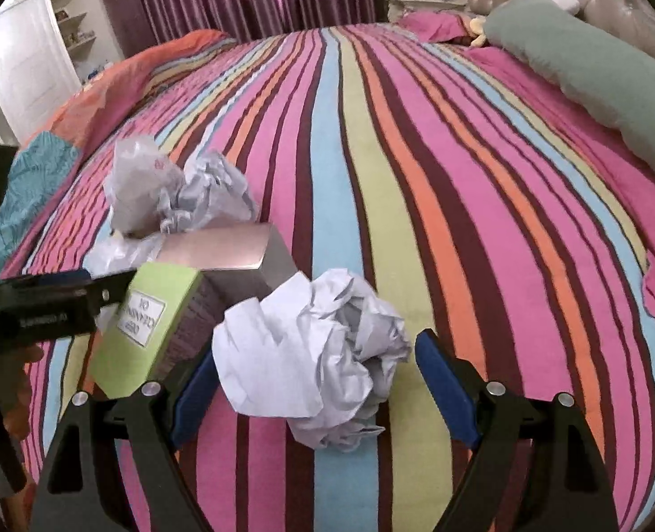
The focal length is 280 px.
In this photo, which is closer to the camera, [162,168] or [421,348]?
[421,348]

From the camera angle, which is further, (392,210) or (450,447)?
(392,210)

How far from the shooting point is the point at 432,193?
200mm

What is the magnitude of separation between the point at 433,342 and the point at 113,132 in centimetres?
80.4

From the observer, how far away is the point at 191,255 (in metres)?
0.135

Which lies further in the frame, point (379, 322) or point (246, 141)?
point (246, 141)

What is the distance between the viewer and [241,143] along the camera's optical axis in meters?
0.288

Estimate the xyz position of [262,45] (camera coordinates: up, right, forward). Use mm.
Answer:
(844, -249, 783)

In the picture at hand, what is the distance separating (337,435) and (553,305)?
0.503 ft

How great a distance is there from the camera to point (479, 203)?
0.618 ft

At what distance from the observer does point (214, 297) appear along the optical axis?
0.471ft

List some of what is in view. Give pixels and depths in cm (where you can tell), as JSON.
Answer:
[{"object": "crumpled white paper ball", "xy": [314, 351], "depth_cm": 8.5}, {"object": "pink-topped box", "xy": [238, 253], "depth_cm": 13.1}, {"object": "green box", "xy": [153, 324], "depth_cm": 11.4}, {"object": "long green bolster", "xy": [588, 70]}]

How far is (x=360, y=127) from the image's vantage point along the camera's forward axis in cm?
27.1

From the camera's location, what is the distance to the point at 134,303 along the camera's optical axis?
0.123 metres

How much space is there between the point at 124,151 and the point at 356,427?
0.687 feet

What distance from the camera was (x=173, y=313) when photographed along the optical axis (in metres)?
0.116

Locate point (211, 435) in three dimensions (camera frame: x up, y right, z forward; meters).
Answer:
(-0.097, -0.065, 0.123)
